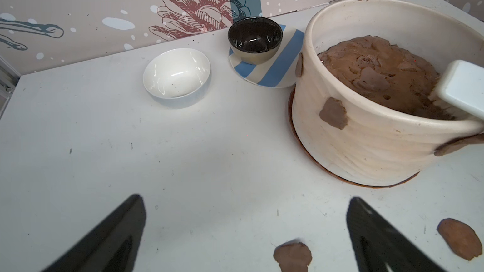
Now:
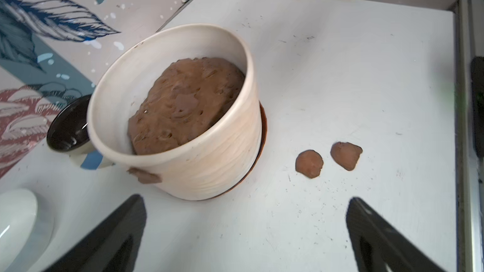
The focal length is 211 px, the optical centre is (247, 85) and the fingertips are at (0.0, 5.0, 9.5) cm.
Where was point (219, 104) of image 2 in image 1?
[411, 103]
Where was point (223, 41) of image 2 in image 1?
[455, 46]
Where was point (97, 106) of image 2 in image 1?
[312, 28]
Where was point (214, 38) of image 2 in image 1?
[444, 37]
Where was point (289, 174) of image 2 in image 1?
[426, 226]
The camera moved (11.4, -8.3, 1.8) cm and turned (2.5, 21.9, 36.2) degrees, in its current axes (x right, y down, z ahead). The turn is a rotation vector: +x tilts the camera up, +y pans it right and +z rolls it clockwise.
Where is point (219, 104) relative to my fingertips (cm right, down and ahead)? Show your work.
In image 1: (411, 103)
Lens distortion: small
With the camera's turn undone = (411, 103) rotated by (-2.5, -21.9, -36.2) degrees = (297, 47)
Parallax in x = 297 - 219 = 78 px
Pixels from centre = 297 - 247 = 50 px
Depth = (focal length * move right - pixels from centre * move ahead) / parallax = (211 * 11.4 - 50 * 1.8) / 78 = (2405.4 - 90) / 78 = 2315.4 / 78 = 29.7 cm
Right of the camera ~ -3.9 cm
Down from the camera ~ 2.4 cm
From the fingertips = (right, down, depth) - fingertips = (-3.9, 2.4, 29.7) - (0.0, 5.0, 9.5) = (-3.9, -2.6, 20.2) cm
Between the fingers? no
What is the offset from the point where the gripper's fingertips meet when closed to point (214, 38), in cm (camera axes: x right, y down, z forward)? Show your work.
In image 1: (444, 37)
Lens distortion: small
With the camera's turn undone = (444, 37) rotated by (-2.5, -21.9, -36.2) degrees = (285, -9)
Parallax in x = 285 - 214 = 71 px
Pixels from centre = 285 - 247 = 38 px
Depth = (focal length * move right - pixels from centre * move ahead) / parallax = (211 * 11.4 - 38 * 1.8) / 71 = (2405.4 - 68.4) / 71 = 2337 / 71 = 32.9 cm
Right of the camera ~ -5.1 cm
Down from the camera ~ -7.0 cm
From the fingertips = (right, down, depth) - fingertips = (-5.1, -7.0, 32.9) - (0.0, 5.0, 9.5) = (-5.1, -12.0, 23.4) cm
Between the fingers? no
